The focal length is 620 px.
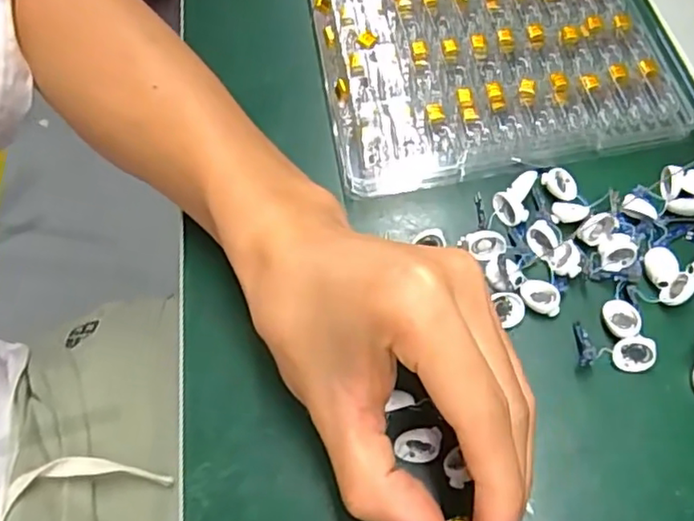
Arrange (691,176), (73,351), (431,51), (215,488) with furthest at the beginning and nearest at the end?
(73,351) → (431,51) → (691,176) → (215,488)

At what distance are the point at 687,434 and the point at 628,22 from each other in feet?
0.757

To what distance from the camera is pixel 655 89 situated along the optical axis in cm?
31.7

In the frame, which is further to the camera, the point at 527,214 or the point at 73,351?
the point at 73,351

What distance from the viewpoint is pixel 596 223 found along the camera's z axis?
28.8 centimetres

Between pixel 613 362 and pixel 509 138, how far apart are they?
0.402 ft

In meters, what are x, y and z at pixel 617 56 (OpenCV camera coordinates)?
(0.155, -0.117, 0.328)

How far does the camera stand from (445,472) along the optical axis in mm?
255

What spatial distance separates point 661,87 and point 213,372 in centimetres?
27.2

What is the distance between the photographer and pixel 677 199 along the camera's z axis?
294 mm

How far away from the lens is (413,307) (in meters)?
0.187

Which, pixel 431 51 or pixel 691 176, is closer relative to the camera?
pixel 691 176

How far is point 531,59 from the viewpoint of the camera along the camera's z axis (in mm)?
332

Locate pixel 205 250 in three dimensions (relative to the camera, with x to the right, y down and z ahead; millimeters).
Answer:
(-62, -6, 294)

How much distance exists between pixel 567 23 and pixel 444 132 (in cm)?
11.4

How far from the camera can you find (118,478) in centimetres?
48.4

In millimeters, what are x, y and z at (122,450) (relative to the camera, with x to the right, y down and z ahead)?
(-157, 133, 495)

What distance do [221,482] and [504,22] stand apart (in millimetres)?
280

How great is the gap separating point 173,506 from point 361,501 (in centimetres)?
32.1

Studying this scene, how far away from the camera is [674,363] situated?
10.58 inches

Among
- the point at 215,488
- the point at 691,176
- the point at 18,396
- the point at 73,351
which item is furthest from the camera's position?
the point at 73,351

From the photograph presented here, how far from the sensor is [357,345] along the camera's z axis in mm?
205

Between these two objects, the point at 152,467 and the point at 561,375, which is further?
the point at 152,467
